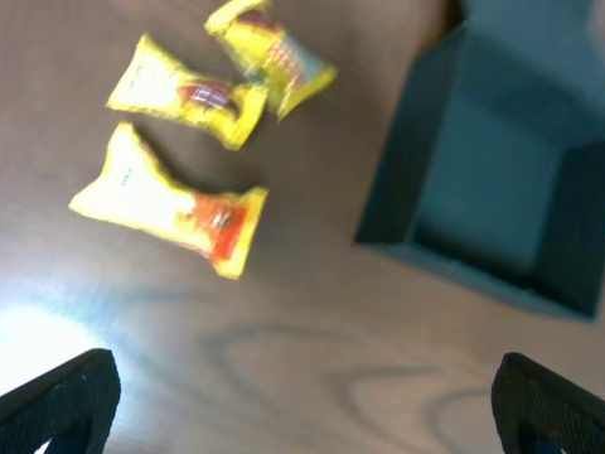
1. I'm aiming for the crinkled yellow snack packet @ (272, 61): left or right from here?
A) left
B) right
A
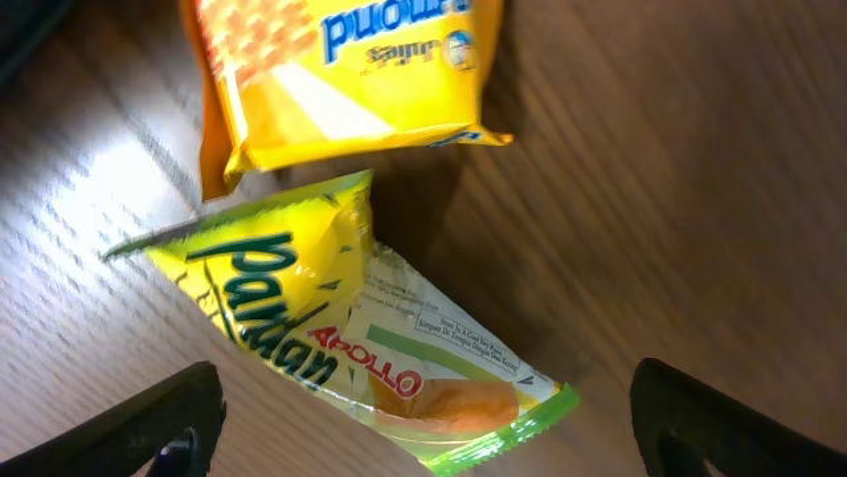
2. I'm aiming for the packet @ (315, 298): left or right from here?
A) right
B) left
B
